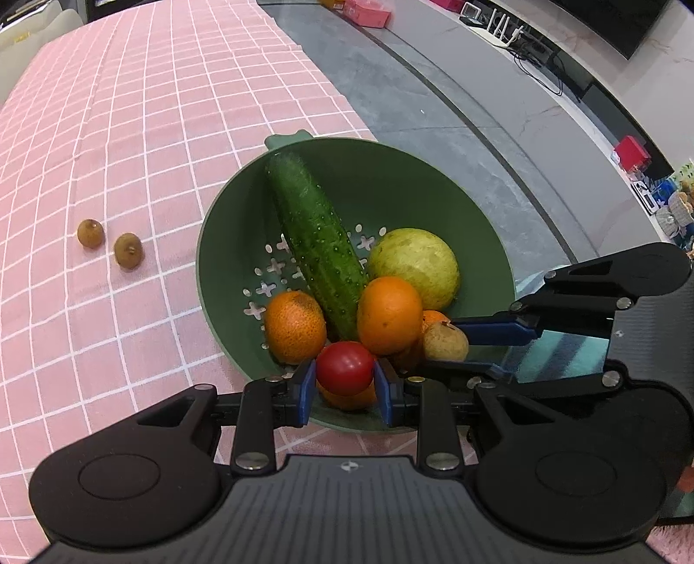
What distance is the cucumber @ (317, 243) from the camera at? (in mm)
It's 196mm away.
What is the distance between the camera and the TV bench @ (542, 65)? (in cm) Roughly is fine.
About 108cm from the camera.
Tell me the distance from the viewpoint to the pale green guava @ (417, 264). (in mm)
213mm.
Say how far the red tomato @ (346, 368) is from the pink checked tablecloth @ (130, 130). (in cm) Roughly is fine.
Approximately 36cm.
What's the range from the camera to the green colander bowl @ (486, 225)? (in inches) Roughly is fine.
Estimated at 9in.
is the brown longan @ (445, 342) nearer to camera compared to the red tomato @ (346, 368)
no
